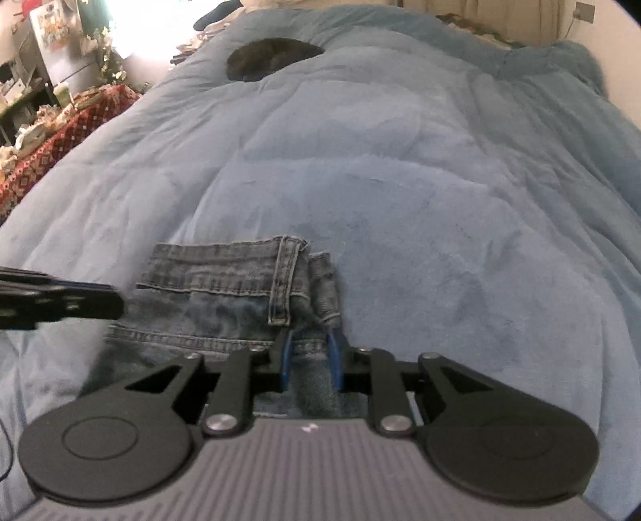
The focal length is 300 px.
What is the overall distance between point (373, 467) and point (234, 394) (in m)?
0.040

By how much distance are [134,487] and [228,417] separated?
0.092ft

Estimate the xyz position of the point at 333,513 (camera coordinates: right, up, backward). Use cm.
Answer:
(0.2, -3.8, -3.5)

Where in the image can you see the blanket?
(440, 200)

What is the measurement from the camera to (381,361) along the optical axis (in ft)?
0.301

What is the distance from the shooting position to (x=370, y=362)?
9.3 centimetres

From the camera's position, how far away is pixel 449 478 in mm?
38

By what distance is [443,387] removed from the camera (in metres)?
0.070

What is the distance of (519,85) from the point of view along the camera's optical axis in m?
0.605

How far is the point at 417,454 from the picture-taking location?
0.149 feet

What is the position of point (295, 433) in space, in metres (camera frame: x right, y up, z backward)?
(-0.005, -0.034, -0.056)

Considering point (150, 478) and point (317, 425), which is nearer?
point (150, 478)

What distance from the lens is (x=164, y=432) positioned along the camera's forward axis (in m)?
0.048

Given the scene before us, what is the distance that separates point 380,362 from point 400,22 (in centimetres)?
126.1

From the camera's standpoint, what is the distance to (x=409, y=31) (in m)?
0.813

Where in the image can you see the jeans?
[224, 281]

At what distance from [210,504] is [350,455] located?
2.7 centimetres
